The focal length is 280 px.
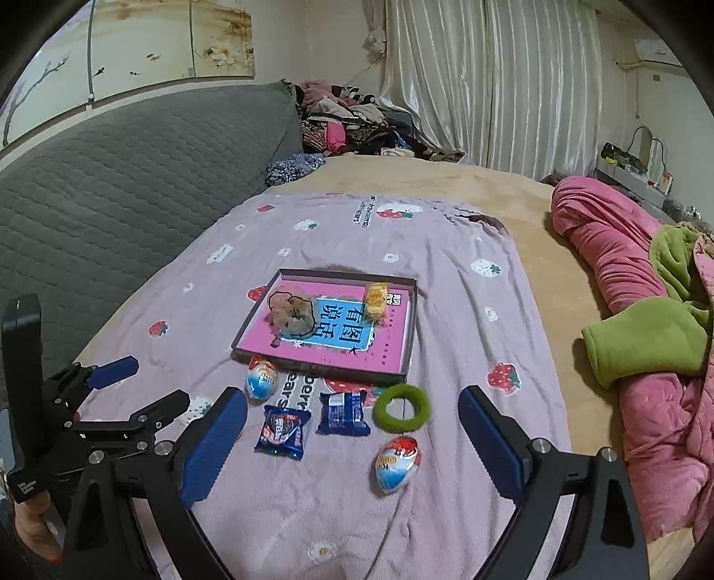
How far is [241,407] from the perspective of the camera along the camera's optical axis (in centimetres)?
10.9

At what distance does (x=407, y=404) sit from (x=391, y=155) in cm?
174.4

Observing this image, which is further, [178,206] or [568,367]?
[178,206]

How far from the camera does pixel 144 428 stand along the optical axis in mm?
125

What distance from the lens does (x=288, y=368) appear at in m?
0.448

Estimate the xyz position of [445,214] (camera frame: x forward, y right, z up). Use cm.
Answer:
(81.3, 29.3, 31.4)

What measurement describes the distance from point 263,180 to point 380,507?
1.414 meters

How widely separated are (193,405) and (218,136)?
1.103 m

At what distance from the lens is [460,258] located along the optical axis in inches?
24.47

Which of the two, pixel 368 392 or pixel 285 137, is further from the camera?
pixel 285 137

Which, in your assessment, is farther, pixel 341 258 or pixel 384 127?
pixel 384 127

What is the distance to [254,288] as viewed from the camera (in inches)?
23.73

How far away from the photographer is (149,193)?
0.652 metres

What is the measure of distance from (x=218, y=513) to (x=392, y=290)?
507 millimetres

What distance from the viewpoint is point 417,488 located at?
28.3 centimetres

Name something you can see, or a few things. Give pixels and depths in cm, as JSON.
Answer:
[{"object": "yellow snack pack", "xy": [375, 300], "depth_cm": 50.7}, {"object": "green scrunchie", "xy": [401, 407], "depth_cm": 38.1}, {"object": "tan scrunchie", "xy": [292, 313], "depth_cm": 49.7}, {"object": "shallow box", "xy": [412, 313], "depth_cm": 51.0}]

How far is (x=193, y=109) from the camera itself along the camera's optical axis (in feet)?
2.421

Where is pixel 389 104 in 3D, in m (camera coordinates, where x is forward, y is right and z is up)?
(2.008, 0.323, 1.938)
